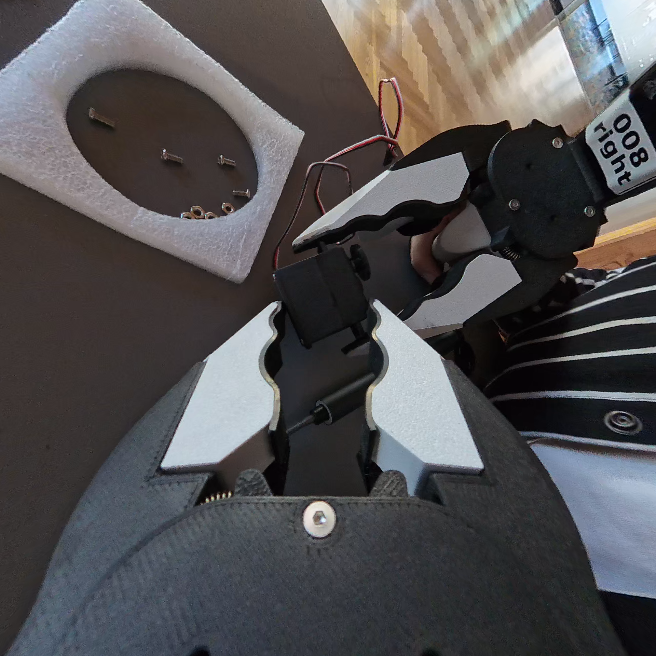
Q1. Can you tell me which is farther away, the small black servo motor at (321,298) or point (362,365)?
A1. I think point (362,365).

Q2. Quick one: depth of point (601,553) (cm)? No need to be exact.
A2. I'd say 14 centimetres.

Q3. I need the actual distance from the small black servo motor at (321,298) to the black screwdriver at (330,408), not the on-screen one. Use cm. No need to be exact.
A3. I'd say 7 centimetres.

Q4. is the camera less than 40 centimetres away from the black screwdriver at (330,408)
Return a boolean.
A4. true

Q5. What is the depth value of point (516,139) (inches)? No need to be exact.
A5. Close to 6 inches.

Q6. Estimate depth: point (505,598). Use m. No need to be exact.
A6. 0.04 metres from the camera.

